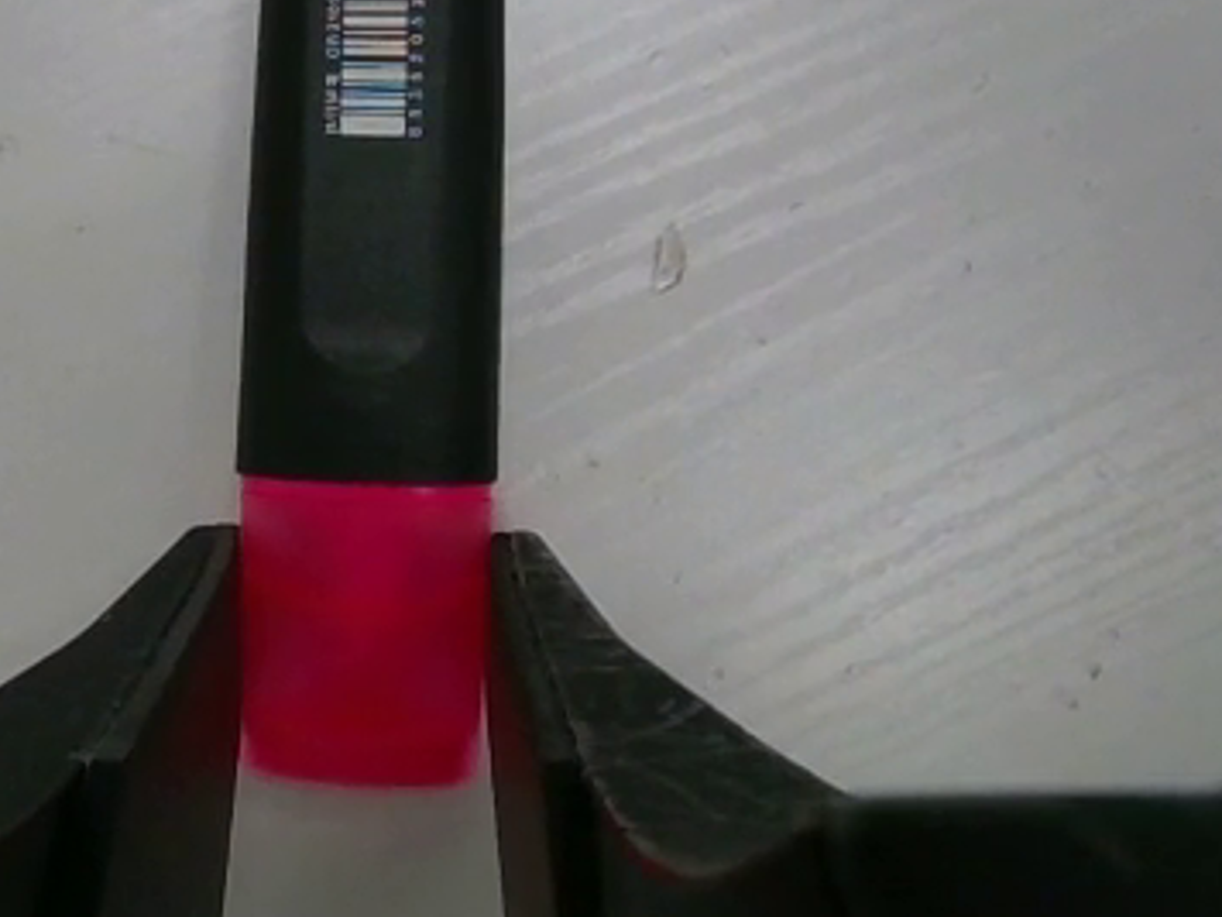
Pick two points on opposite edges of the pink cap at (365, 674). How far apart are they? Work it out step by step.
Real size ≈ 3.1 cm
Edges: (365, 485), (365, 784)
Size in pixels = 784 - 485 = 299 px
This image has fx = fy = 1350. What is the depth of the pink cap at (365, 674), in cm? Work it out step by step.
Distance from the camera = focal length · real size / size in pixels = 1350 · 3.1 / 299 = 14.0 cm
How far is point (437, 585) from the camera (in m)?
0.137
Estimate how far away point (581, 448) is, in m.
0.150
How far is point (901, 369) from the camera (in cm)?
14.9
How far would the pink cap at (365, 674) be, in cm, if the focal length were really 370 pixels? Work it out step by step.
Distance from the camera = focal length · real size / size in pixels = 370 · 3.1 / 299 = 3.8 cm
